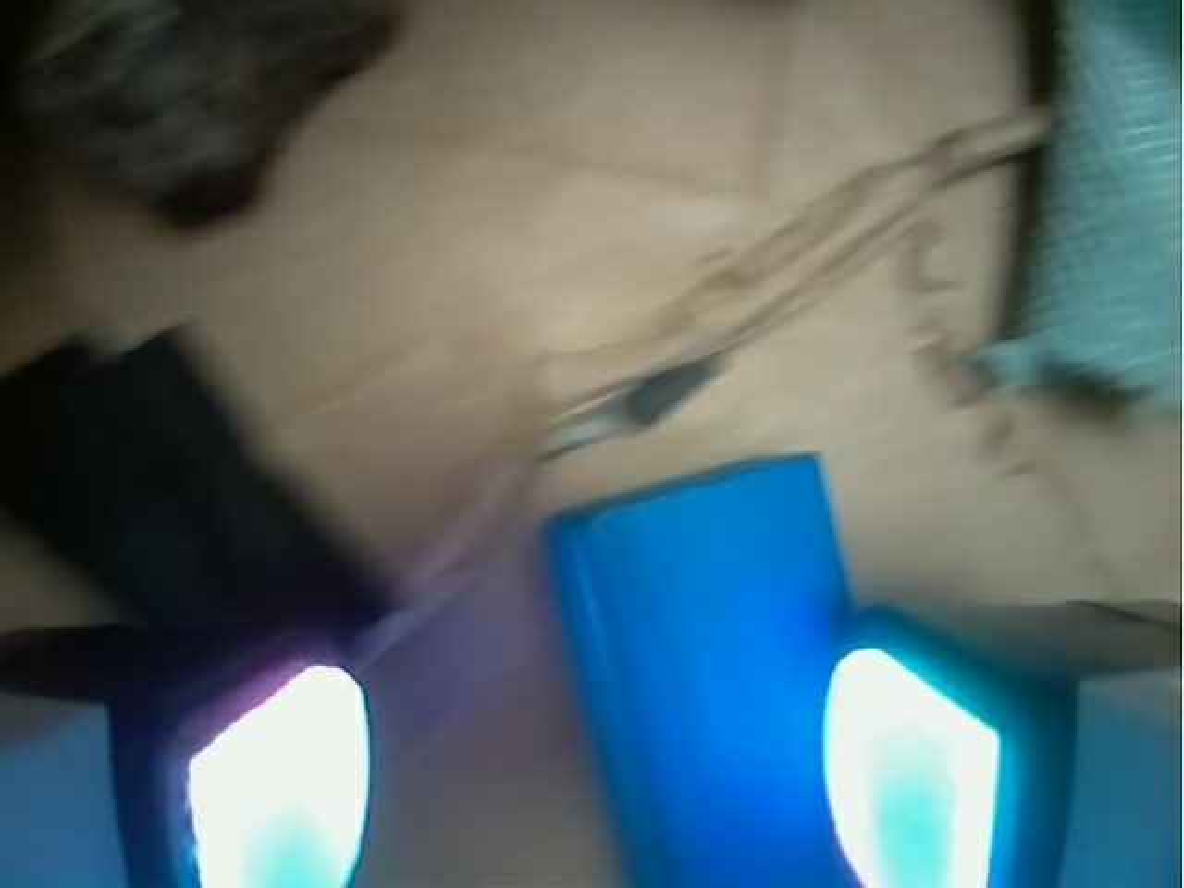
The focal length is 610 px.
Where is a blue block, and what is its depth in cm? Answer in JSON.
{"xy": [700, 587], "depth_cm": 6.3}
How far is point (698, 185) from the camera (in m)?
0.08
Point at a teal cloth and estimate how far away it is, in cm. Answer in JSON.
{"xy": [1099, 322], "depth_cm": 6.5}
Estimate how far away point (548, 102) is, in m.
0.08
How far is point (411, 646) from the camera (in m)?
0.07
